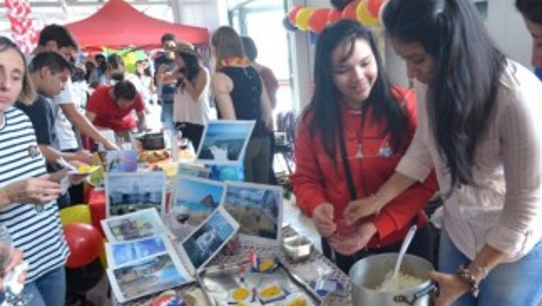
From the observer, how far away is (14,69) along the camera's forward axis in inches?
64.4

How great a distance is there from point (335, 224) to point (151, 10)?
18837mm

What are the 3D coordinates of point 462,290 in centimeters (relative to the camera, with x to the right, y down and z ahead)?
(50, 35, 115)

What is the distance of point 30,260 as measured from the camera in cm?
165

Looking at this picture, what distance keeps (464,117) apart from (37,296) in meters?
1.44

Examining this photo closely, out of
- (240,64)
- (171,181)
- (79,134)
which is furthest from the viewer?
(79,134)

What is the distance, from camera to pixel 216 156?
6.26 feet

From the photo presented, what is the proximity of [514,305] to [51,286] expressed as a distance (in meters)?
1.54

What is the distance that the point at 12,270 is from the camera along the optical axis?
1.26 metres

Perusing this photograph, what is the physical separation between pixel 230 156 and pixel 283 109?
19.8 ft

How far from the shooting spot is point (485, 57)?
1.10 meters

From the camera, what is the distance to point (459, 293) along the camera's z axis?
1.15 meters

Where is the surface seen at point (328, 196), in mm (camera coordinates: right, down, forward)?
(215, 154, 1648)

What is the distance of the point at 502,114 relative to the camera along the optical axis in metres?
1.08

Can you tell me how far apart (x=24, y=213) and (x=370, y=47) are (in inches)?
49.0

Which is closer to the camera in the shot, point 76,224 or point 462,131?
point 462,131

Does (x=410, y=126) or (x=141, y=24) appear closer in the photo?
(x=410, y=126)

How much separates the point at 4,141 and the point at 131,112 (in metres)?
3.31

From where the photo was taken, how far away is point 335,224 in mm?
1510

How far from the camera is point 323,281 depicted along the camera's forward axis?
4.61 ft

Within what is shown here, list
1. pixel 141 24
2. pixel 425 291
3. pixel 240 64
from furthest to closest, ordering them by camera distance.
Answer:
pixel 141 24 > pixel 240 64 > pixel 425 291

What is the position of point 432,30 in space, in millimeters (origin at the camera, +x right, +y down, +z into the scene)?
(406, -305, 1116)

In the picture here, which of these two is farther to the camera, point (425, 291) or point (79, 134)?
point (79, 134)
